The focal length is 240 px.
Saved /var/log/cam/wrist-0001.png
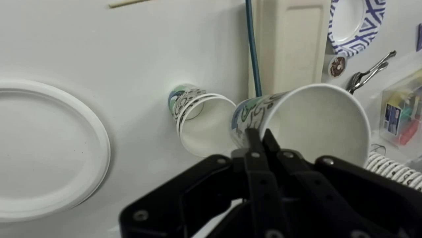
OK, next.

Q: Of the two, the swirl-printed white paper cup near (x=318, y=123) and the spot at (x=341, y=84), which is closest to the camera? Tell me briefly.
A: The swirl-printed white paper cup near (x=318, y=123) is closer.
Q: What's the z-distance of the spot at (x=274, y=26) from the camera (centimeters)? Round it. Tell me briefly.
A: That's 36 centimetres.
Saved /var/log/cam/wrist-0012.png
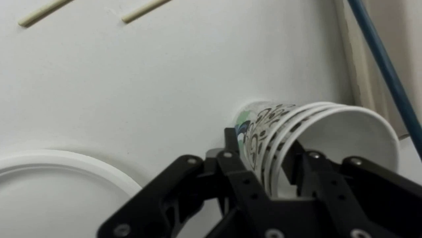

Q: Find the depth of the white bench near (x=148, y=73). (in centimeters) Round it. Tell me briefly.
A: The white bench near (x=148, y=73) sits about 24 centimetres away.
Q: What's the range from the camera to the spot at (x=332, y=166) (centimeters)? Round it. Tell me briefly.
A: 12 centimetres.
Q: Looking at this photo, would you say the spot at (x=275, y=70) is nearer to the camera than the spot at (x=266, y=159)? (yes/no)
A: No.
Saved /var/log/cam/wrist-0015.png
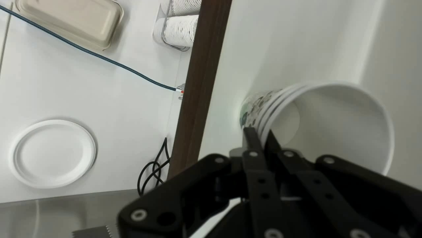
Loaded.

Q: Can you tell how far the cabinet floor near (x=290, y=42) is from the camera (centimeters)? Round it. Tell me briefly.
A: 29 centimetres.
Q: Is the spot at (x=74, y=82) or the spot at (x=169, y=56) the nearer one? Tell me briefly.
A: Pretty sure it's the spot at (x=74, y=82).
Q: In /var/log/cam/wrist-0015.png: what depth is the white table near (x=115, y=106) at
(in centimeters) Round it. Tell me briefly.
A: Looks like 85 centimetres.
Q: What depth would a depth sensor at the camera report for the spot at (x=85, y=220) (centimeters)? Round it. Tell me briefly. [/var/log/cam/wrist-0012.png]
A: It's about 26 centimetres away.
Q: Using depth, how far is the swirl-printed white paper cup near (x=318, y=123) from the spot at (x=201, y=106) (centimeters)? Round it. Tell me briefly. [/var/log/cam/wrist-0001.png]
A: The distance is about 26 centimetres.
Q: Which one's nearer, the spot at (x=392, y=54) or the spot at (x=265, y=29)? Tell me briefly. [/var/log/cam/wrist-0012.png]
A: That's the spot at (x=392, y=54).
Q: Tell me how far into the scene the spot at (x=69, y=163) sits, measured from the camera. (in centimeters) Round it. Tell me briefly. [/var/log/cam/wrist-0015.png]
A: It's 80 centimetres away.
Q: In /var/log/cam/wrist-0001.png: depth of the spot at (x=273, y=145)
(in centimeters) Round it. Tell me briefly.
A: It's 14 centimetres away.
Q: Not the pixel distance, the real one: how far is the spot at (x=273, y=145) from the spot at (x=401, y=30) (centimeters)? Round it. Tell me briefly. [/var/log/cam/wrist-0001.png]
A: Roughly 65 centimetres.
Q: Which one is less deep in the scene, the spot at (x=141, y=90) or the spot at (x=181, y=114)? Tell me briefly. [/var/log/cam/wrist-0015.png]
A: The spot at (x=181, y=114) sits closer.
